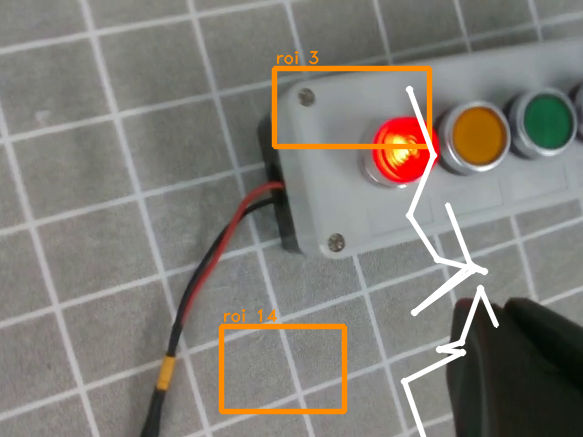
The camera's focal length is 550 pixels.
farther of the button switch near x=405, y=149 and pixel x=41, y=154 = pixel x=41, y=154
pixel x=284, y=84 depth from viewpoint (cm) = 28
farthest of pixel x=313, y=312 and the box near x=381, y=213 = pixel x=313, y=312
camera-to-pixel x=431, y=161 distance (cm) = 21
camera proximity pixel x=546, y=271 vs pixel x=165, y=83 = pixel x=165, y=83
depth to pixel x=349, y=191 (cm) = 21
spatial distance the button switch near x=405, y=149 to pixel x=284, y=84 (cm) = 9
